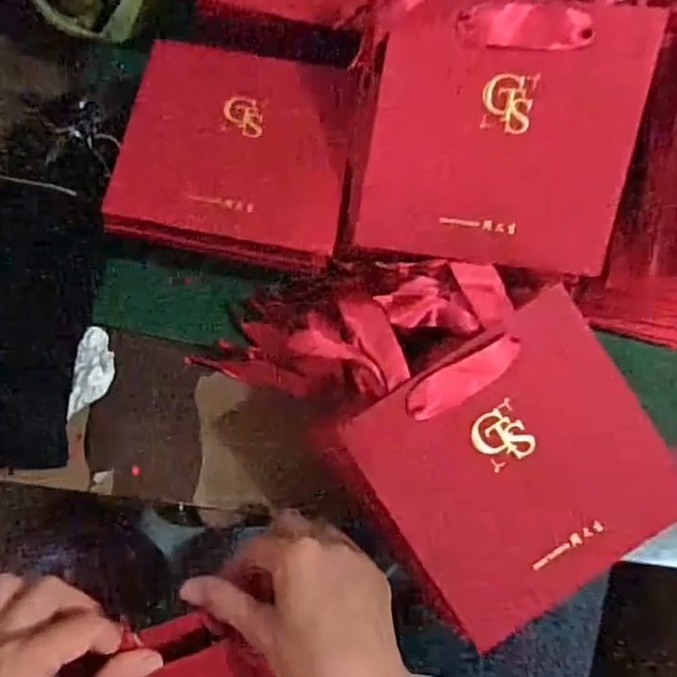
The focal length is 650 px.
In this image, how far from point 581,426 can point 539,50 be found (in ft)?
0.67

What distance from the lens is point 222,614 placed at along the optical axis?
1.145 feet

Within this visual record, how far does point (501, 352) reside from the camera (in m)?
0.36

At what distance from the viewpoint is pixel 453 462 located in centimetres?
35.7

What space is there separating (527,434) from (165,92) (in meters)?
0.30

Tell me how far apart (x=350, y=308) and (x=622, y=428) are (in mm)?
154

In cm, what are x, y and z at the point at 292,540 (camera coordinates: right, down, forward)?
(-2.7, 11.2, 35.3)

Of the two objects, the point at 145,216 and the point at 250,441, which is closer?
the point at 145,216

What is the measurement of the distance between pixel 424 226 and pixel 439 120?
0.193 ft

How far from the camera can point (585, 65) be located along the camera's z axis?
38.8 centimetres

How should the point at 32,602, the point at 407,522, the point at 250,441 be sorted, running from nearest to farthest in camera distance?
the point at 32,602 < the point at 407,522 < the point at 250,441

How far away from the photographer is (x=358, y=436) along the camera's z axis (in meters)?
0.35

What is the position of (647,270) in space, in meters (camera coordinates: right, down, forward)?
(0.165, -0.035, 0.401)

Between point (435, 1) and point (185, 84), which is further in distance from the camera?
point (185, 84)

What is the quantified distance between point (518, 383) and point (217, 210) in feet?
0.65

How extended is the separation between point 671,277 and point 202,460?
0.29 m

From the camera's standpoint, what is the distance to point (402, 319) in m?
0.37

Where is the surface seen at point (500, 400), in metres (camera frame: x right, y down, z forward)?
(0.081, 0.035, 0.360)

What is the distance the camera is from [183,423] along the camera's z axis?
42.9 centimetres

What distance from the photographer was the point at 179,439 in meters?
0.43

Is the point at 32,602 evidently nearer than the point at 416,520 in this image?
Yes

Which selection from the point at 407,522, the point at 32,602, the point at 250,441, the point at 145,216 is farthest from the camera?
the point at 250,441

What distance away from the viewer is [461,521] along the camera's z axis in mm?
355
